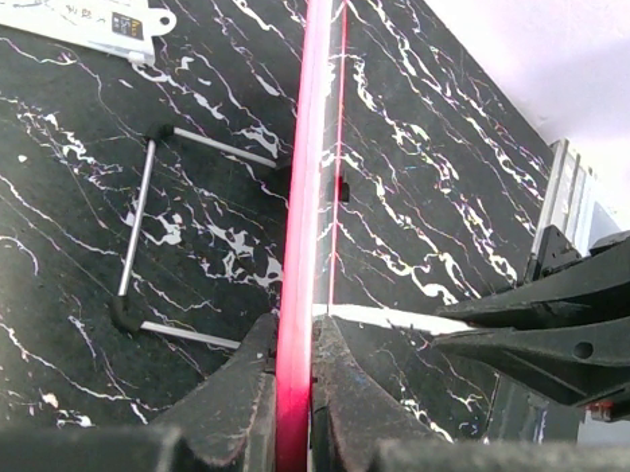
* **the spot at (469, 110) depth (from camera):** 71 cm
* **the spot at (611, 258) distance to camera:** 26 cm
* **sensor-to-spot at (264, 402) distance:** 9 cm
